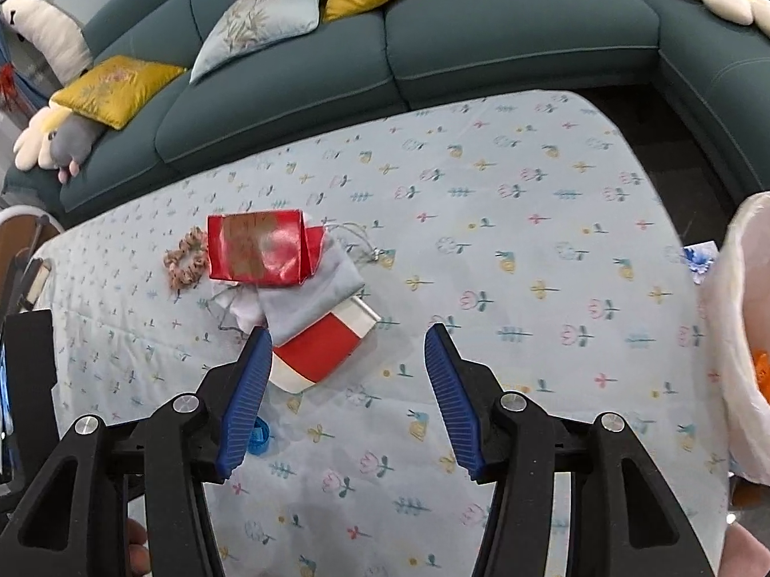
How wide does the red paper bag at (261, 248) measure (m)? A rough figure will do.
The width across the red paper bag at (261, 248) works out to 0.05 meters.
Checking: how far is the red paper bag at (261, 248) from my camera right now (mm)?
The red paper bag at (261, 248) sits 257 millimeters from the camera.
